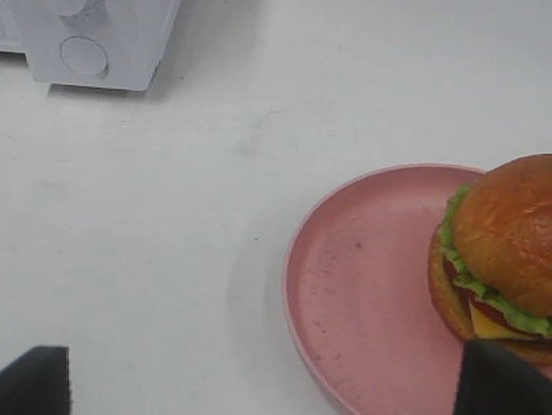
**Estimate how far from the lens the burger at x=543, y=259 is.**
Roughly 344 millimetres.

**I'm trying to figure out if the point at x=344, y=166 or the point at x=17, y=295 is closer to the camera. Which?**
The point at x=17, y=295 is nearer.

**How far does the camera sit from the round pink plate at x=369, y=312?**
It's roughly 409 millimetres from the lens.

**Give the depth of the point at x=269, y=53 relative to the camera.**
Roughly 589 millimetres from the viewpoint.

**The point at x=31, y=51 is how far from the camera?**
The camera is 500 millimetres from the point at x=31, y=51.

